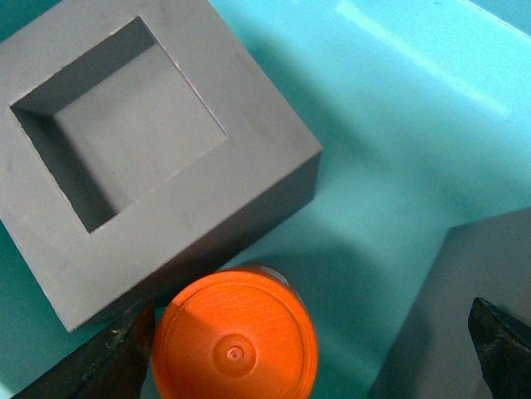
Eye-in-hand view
### How would the gripper need to translate, in its own coordinates, for its tips to touch the square-recess cube at pixel (135,150) (m)? Use a full sentence.
Relative to the jaws and in their own frame, the square-recess cube at pixel (135,150) is 0.054 meters left, 0.027 meters up and 0.046 meters forward.

